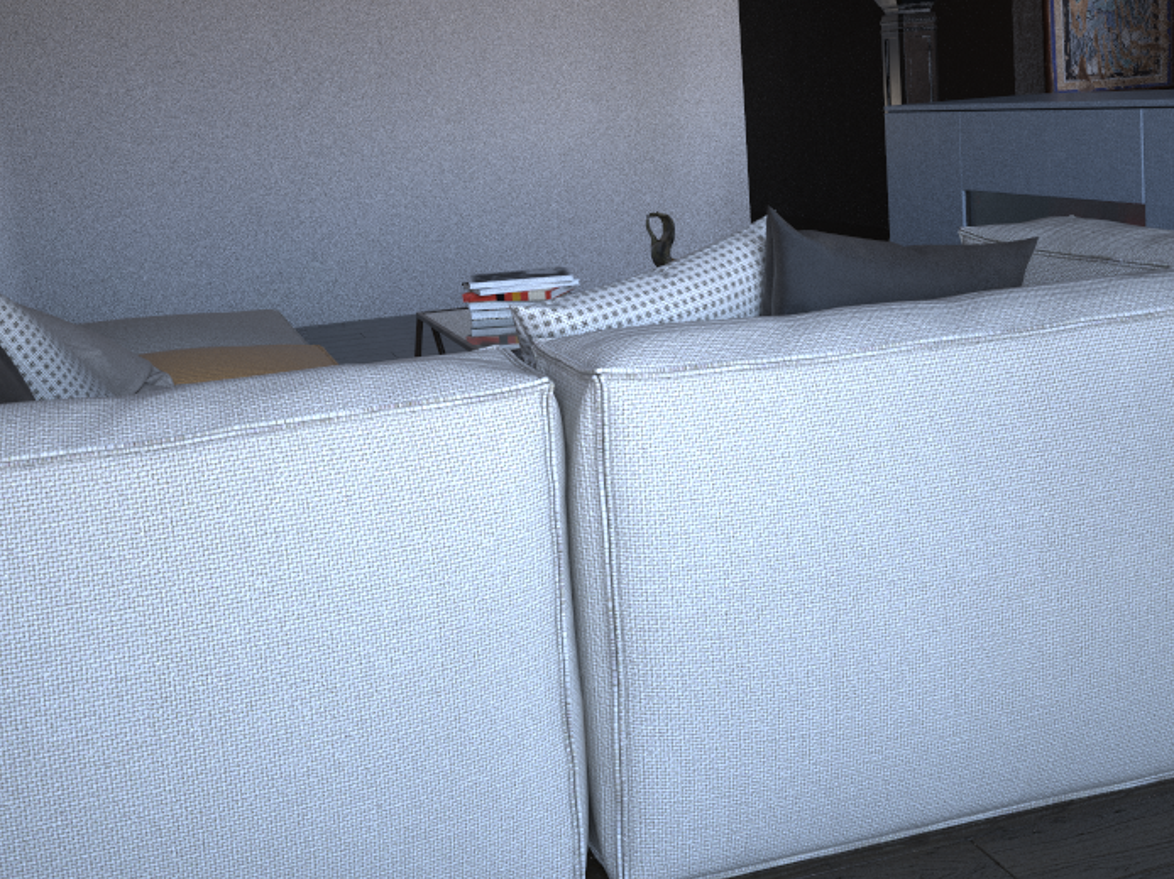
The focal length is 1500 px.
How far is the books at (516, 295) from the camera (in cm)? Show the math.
Endpoints: (462, 297), (565, 294)
True span ≈ 26.8 cm
Span in the image = √((565 - 462)² + (297 - 294)²) = 103 px
Depth = focal length × true span / span in the image = 1500 × 26.8 / 103 = 390.3 cm
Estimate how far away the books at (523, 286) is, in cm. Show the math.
Endpoints: (468, 290), (579, 282)
True span ≈ 28.7 cm
Span in the image = √((579 - 468)² + (290 - 282)²) = 111 px
Depth = focal length × true span / span in the image = 1500 × 28.7 / 111 = 387.8 cm
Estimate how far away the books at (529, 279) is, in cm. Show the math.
Endpoints: (468, 286), (573, 275)
True span ≈ 27.5 cm
Span in the image = √((573 - 468)² + (286 - 275)²) = 106 px
Depth = focal length × true span / span in the image = 1500 × 27.5 / 106 = 389.2 cm
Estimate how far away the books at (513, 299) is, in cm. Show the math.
Endpoints: (462, 299), (565, 295)
True span ≈ 26.8 cm
Span in the image = √((565 - 462)² + (299 - 295)²) = 103 px
Depth = focal length × true span / span in the image = 1500 × 26.8 / 103 = 390.3 cm
